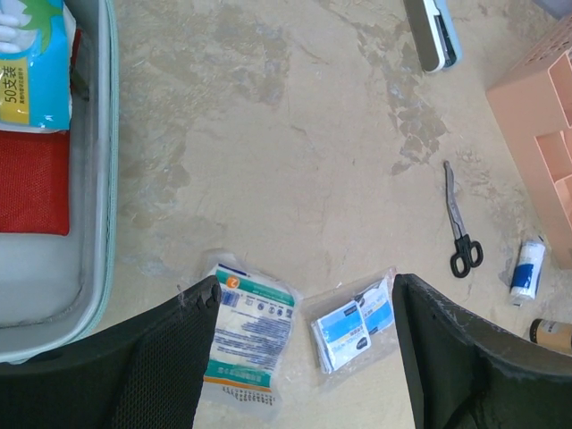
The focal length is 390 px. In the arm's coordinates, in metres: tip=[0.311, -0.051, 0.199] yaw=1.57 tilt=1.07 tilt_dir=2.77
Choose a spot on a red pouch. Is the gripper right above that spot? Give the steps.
Red pouch: at (8, 165)
Spot straight below the gripper: (191, 273)
Gap right in the picture ≈ -0.114 m
Gap up in the picture ≈ 0.063 m
Picture right, in the arm's axes = (cos(yaw), sin(yaw)) = (cos(1.57), sin(1.57)) = (0.001, 1.000)
Picture up, in the arm's axes = (-sin(yaw), cos(yaw)) = (-1.000, 0.001)
Move = gap right × picture right + gap up × picture up = -0.114 × (0.001, 1.000) + 0.063 × (-1.000, 0.001) = (-0.063, -0.114) m
Target = tip + move = (0.311, -0.051) + (-0.063, -0.114) = (0.248, -0.165) m
Length of the move = √((-0.063)² + (-0.114)²) = 0.130 m
Lined up (within 0.02 m)? 0.130 ≥ 0.02, so no
